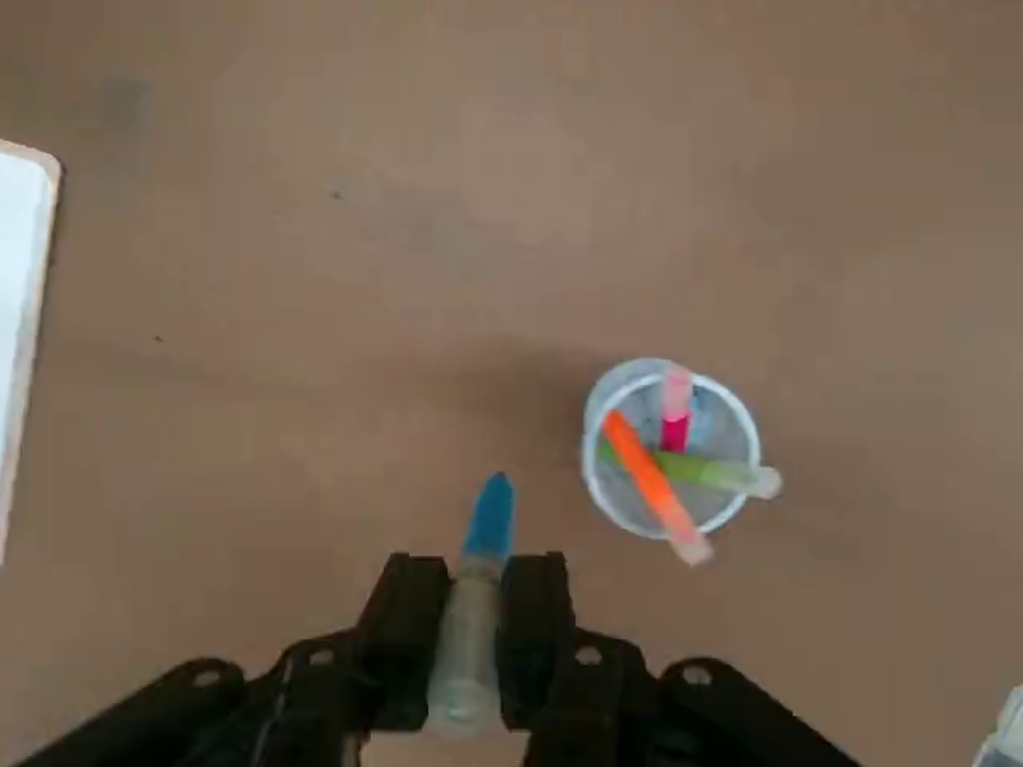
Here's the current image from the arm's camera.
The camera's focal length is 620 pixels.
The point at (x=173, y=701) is 13.0 in above the work surface.
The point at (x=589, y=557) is 0.0 in above the work surface.
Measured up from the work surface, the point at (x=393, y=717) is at 12.2 in.
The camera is 16.0 in above the work surface.
